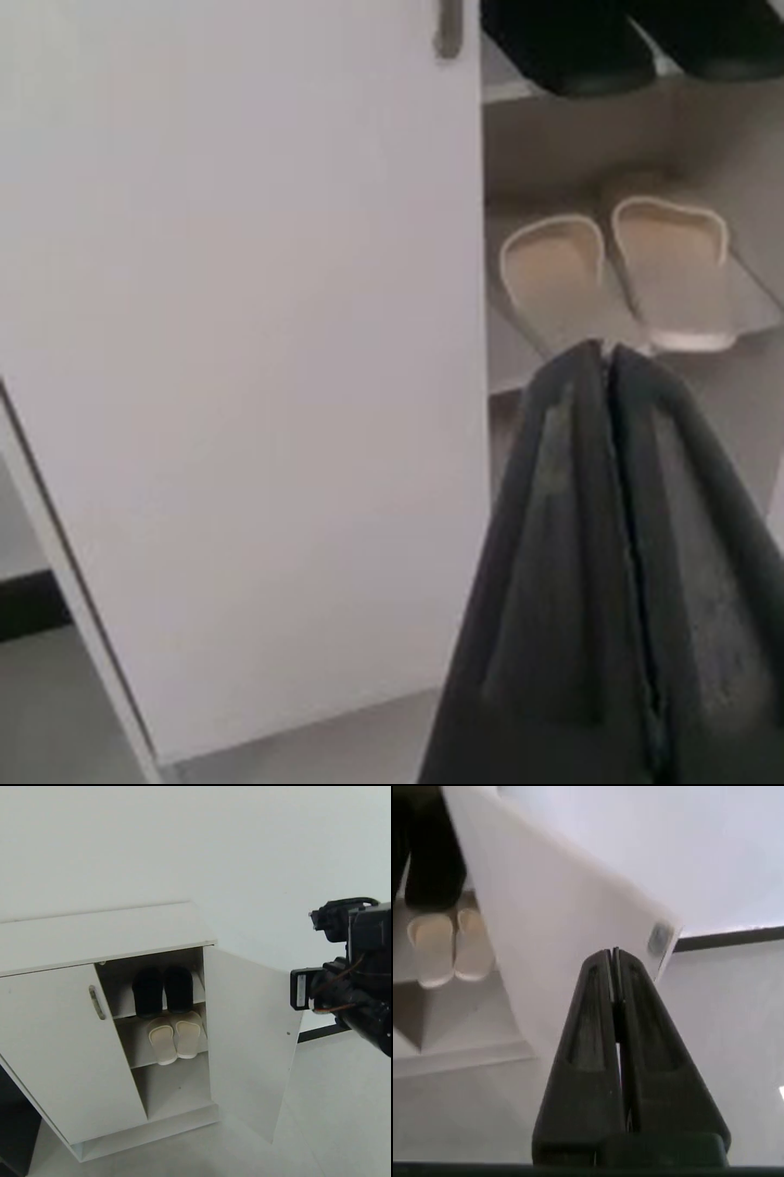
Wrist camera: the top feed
Query: Not the pixel distance, the real one: how far is the closed door at (160, 247) from the spot at pixel (222, 284)? Use centimeters. Number only.
Result: 4.3
Query: Not the pixel distance, the real one: how far is the spot at pixel (779, 447) from the spot at pixel (302, 668)? Use centimeters. Number only.
Result: 43.3
Query: Not the pixel distance, the real one: how far is the spot at pixel (56, 257) from the spot at pixel (291, 149)? Use centimeters. Number only.
Result: 13.1
